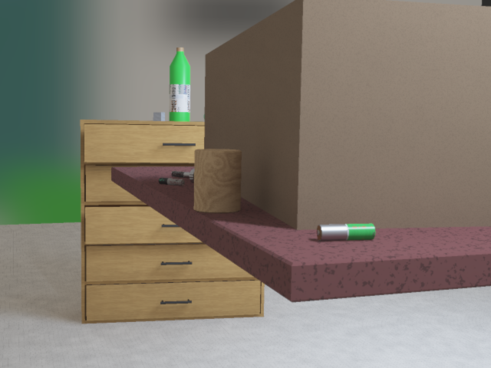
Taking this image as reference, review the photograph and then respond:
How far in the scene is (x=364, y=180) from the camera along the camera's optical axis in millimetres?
635

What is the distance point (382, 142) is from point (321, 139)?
6.2 cm

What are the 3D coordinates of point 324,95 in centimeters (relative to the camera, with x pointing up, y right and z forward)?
(8.4, 7.4, 61.7)

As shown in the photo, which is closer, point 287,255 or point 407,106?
point 287,255

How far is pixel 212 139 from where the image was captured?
3.656ft

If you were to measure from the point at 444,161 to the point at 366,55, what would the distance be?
0.437 feet

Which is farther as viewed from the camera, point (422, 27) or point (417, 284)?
point (422, 27)

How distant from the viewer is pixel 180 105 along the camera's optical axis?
9.014 feet

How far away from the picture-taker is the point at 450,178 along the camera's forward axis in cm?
65.4

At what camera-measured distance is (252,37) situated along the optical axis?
813 millimetres

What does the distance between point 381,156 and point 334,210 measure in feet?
0.231

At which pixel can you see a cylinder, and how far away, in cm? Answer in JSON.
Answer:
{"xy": [217, 180], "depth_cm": 71.7}

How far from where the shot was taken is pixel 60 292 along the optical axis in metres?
3.136

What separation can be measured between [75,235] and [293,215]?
4.196 meters

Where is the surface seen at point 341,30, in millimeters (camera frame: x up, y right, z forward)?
(145, 90, 614)

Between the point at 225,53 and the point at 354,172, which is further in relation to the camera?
the point at 225,53

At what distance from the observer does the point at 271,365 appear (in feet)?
7.407

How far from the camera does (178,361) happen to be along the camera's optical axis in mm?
2277
